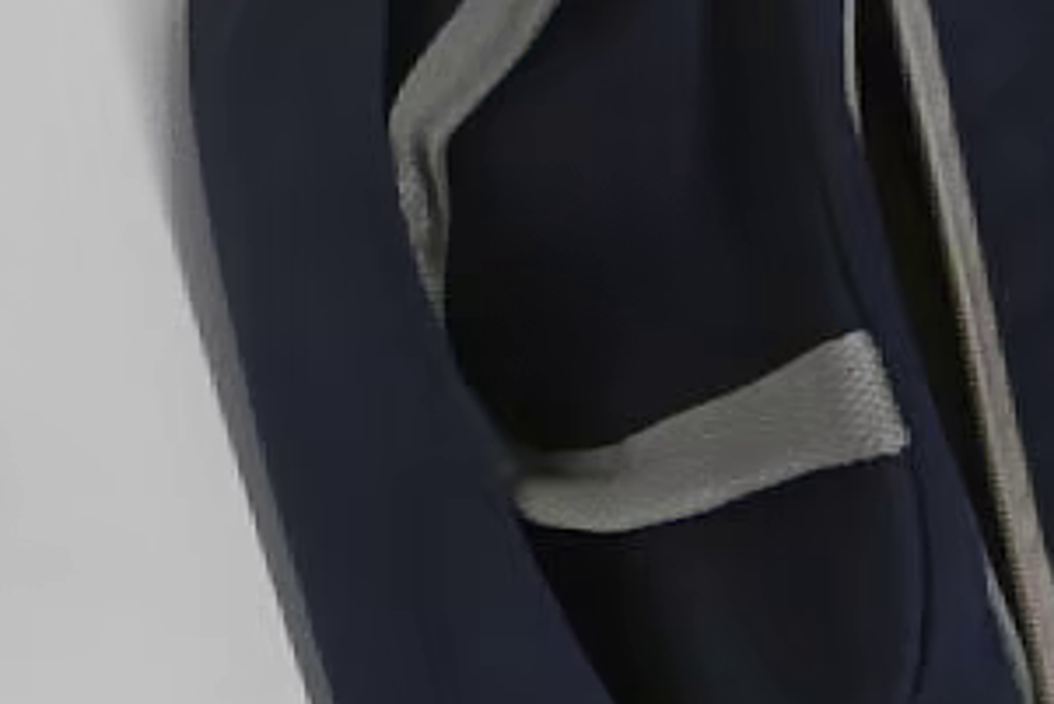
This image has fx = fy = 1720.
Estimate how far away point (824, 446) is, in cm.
25.9
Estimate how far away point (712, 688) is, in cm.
29.1
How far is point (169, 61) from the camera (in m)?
0.382
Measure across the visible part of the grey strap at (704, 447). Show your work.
Actual span ≈ 1.7 cm
Edges: (690, 406), (725, 502)
Span in the image = √((725 − 690)² + (502 − 406)²) = 102 px
